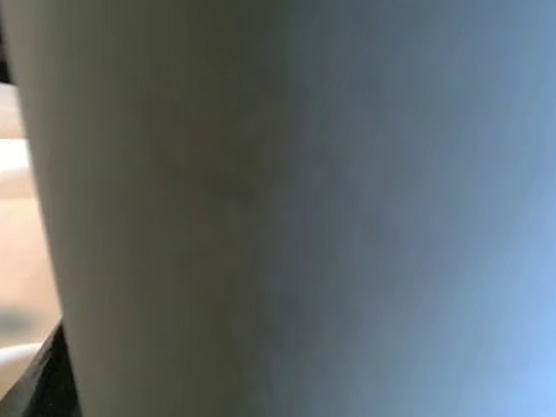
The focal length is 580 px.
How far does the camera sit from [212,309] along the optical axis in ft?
0.167

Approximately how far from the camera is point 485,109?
0.153 ft

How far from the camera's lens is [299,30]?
0.143 ft

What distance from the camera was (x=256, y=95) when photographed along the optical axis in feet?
0.149

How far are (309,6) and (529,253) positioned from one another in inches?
1.10

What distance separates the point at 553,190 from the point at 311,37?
0.94 inches

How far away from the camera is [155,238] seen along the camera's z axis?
0.050m

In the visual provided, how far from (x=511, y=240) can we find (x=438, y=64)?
1.6 centimetres

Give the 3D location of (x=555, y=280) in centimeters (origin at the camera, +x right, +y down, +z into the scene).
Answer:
(2.4, 0.6, 5.3)

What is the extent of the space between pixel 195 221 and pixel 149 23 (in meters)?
0.017

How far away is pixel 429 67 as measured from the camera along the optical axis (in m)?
0.045

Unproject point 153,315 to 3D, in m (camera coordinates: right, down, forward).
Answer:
(-0.012, 0.010, 0.052)

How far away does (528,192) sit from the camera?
0.162 ft

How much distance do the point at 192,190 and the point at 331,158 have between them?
12 mm

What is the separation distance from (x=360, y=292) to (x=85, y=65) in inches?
1.20

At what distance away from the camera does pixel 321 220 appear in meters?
0.048

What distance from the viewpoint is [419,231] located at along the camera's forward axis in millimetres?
49

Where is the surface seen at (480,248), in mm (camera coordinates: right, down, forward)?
(17, 3, 50)
